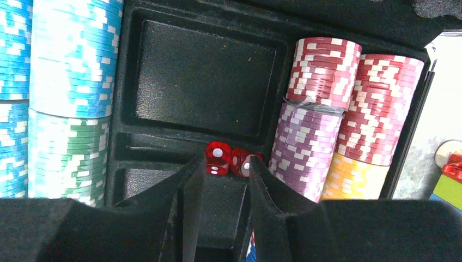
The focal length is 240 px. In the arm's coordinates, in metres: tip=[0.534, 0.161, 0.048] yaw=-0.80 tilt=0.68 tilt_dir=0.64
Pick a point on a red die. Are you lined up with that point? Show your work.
Red die: at (217, 149)
Spot straight below the gripper: (225, 154)
Error right in the picture ≈ -0.006 m
Error up in the picture ≈ 0.003 m
Picture right, in the arm's axes = (cos(yaw), sin(yaw)) = (cos(-0.80), sin(-0.80)) = (0.697, -0.717)
Picture up, in the arm's axes = (-sin(yaw), cos(yaw)) = (0.717, 0.697)
Move = error right · picture right + error up · picture up = -0.006 · (0.697, -0.717) + 0.003 · (0.717, 0.697) = (-0.002, 0.006) m
Goal = tip + move = (0.534, 0.161) + (-0.002, 0.006) = (0.532, 0.167) m
Distance to move = √((-0.002)² + 0.006²) = 0.006 m
Lined up (within 0.02 m)? 0.006 < 0.02, so yes
